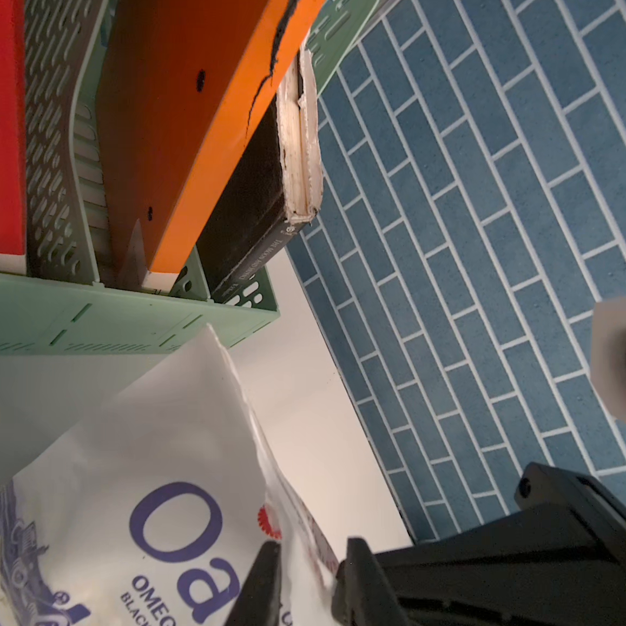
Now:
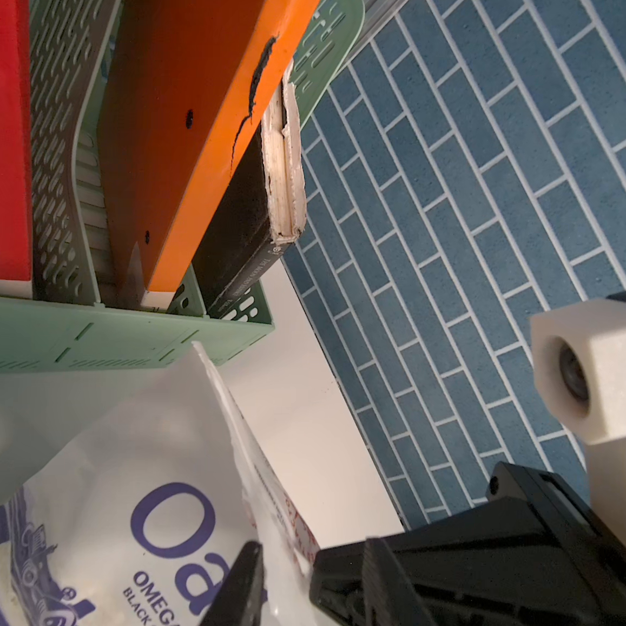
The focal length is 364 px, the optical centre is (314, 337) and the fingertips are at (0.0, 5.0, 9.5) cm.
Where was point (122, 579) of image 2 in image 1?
[119, 583]
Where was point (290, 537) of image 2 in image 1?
[312, 545]
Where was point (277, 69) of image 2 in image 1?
[304, 21]
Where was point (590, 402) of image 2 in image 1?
out of view
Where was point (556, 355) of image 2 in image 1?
[624, 348]
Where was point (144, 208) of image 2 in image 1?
[147, 181]
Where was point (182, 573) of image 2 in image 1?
[184, 579]
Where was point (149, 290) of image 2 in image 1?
[151, 271]
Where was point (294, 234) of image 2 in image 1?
[310, 212]
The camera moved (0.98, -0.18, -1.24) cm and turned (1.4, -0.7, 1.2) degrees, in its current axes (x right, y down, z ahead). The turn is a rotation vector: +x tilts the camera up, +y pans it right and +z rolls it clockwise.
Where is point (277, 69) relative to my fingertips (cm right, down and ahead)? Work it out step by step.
Match in image 1: (304, 21)
Lens distortion: small
Corrected for the turn = (304, 21) rotated by (-1.4, 0.7, -1.2) degrees = (302, 37)
Parallax in y = 37 - 69 = -32 px
Pixels from centre = 37 - 337 = -300 px
Depth = (focal length * move down - pixels from centre * move ahead) / parallax = (364 * (-0.18) - (-300) * (-1.24)) / (-32) = (-65.52 - 372) / (-32) = -437.52 / (-32) = 13.7 cm
Right of the camera: about -1.4 cm
Down from the camera: about -9.5 cm
Offset = (right, down, depth) - fingertips = (-1.4, -9.5, 13.7) - (0.0, 5.0, 9.5) = (-1.4, -14.5, 4.2) cm
Would closing now pinch that exact spot? no
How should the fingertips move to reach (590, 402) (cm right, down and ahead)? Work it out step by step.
Match in image 1: out of view, so can't triangulate
Depth: about 9.0 cm
Right of the camera = (x - centre x) * depth / focal length = (590 - 314) * 9.0 / 364 = 6.8 cm
Down from the camera = (y - centre y) * depth / focal length = (402 - 337) * 9.0 / 364 = 1.6 cm
Offset = (right, down, depth) - fingertips = (6.8, 1.6, 9.0) - (0.0, 5.0, 9.5) = (6.8, -3.4, -0.5) cm
Would closing now pinch that exact spot? no
